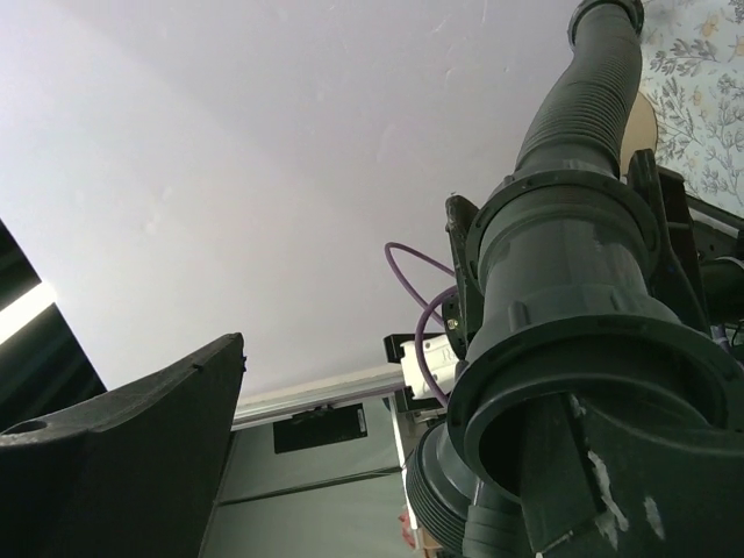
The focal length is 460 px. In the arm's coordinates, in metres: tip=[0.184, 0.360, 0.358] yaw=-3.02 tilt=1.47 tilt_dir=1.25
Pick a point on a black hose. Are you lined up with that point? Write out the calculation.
Black hose: at (579, 122)
Spot straight below the gripper: (639, 285)
Gap right in the image ≈ -0.039 m
Gap up in the image ≈ -0.085 m (as if seen from straight overhead; perspective puts the point's pixel above the landing spot)
Image right, in the arm's axes = (cos(yaw), sin(yaw)) = (cos(-3.02), sin(-3.02)) = (-0.993, -0.121)
Image up, in the arm's axes = (-sin(yaw), cos(yaw)) = (0.121, -0.993)
Move = gap right × image right + gap up × image up = -0.039 × (-0.993, -0.121) + (-0.085) × (0.121, -0.993) = (0.028, 0.089) m
Goal = tip + move = (0.184, 0.360) + (0.028, 0.089) = (0.212, 0.449) m
Length of the move = √(0.028² + 0.089²) = 0.093 m
Lined up (within 0.02 m)? 0.093 ≥ 0.02, so no
